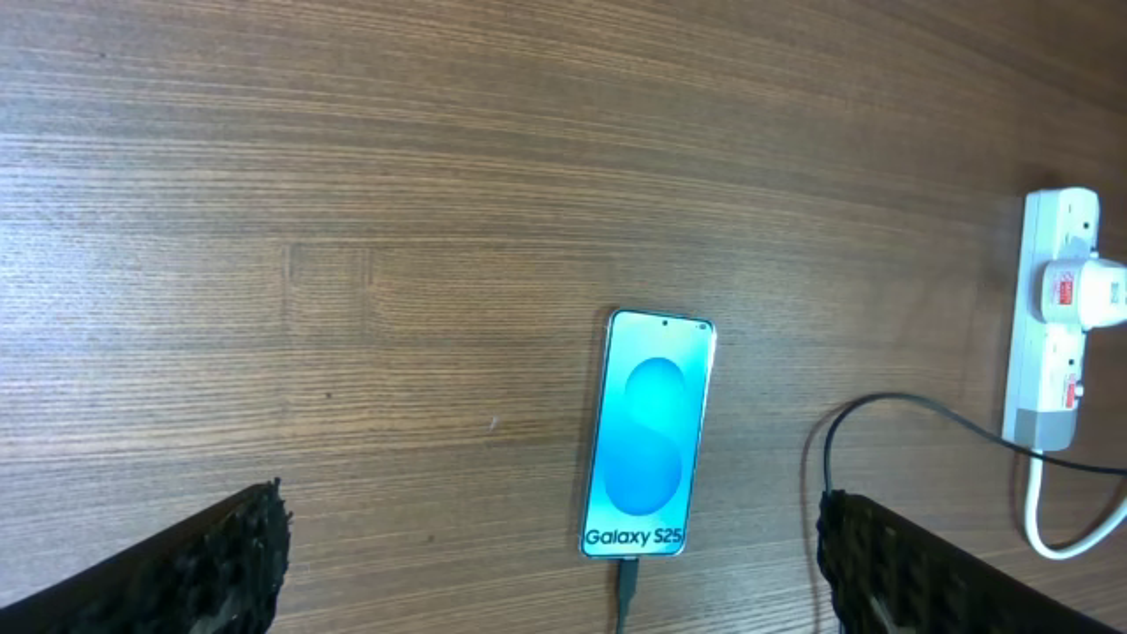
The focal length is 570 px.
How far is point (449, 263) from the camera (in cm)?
29.9
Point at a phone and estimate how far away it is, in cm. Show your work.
Location: (659, 353)
Opposite edges: (632, 554), (664, 315)
Size in the image = sqrt((664 - 632)^2 + (554 - 315)^2) = 241 px
Physical size: about 14.3 cm
Depth = focal length * physical size / size in the image = 570 * 14.3 / 241 = 33.8 cm
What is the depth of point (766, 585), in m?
0.39
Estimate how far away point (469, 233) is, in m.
0.30
